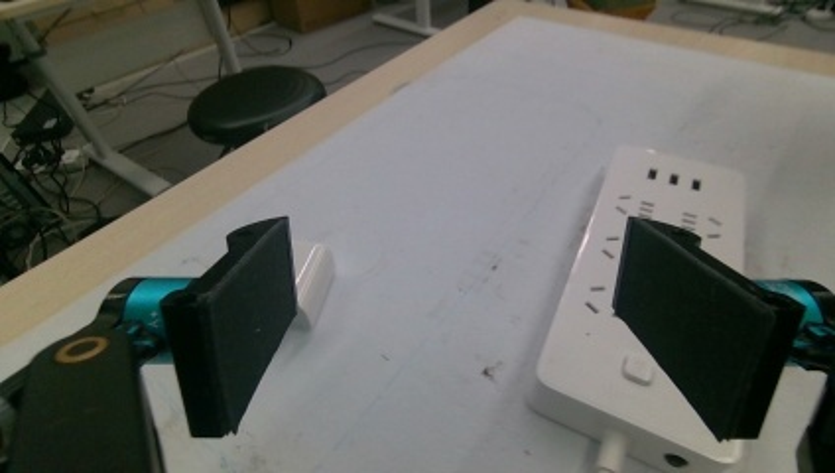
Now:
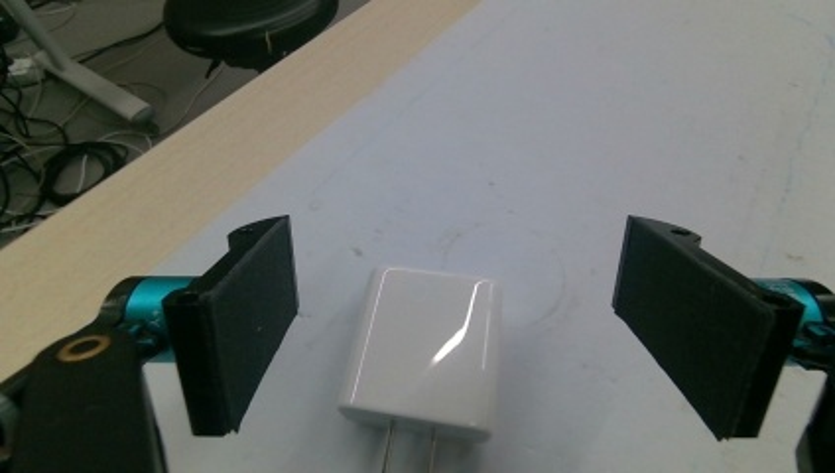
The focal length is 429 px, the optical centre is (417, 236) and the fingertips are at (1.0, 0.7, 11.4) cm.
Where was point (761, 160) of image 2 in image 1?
[525, 191]
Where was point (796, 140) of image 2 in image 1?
[551, 180]
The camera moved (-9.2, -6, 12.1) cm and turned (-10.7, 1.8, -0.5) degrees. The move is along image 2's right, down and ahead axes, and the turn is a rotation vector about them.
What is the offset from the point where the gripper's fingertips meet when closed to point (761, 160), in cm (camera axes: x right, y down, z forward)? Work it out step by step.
Match in image 1: (525, 191)
Lens distortion: small
Corrected for the turn = (525, 191) rotated by (10.7, -1.8, 0.5) degrees = (515, 109)
Disparity in x = 515 − 761 = -246 px
Pixels from centre = 515 − 417 = 98 px
Depth = (focal length × move right − pixels from centre × move ahead) ÷ disparity = (429 × (-9.2) − 98 × 12.1) ÷ (-246) = (-3946.8 − 1185.8) ÷ (-246) = -5132.6 ÷ (-246) = 20.9 cm
Right of the camera ≈ 16.9 cm
Down from the camera ≈ -3.8 cm
From the fingertips = (right, down, depth) − fingertips = (16.9, -3.8, 20.9) − (1.0, 0.7, 11.4) = (15.9, -4.5, 9.5) cm
Would the fingertips close on that exact spot? no
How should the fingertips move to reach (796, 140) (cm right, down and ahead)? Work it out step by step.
Match in image 1: (551, 180)
Lens distortion: small
Corrected for the turn = (551, 180) rotated by (10.7, -1.8, 0.5) degrees = (543, 98)
Disparity in x = 543 − 796 = -253 px
Pixels from centre = 543 − 417 = 126 px
Depth = (focal length × move right − pixels from centre × move ahead) ÷ disparity = (429 × (-9.2) − 126 × 12.1) ÷ (-253) = (-3946.8 − 1524.6) ÷ (-253) = -5471.4 ÷ (-253) = 21.6 cm
Right of the camera ≈ 19.3 cm
Down from the camera ≈ -4.9 cm
From the fingertips = (right, down, depth) − fingertips = (19.3, -4.9, 21.6) − (1.0, 0.7, 11.4) = (18.3, -5.6, 10.2) cm
Would the fingertips close on that exact spot? no
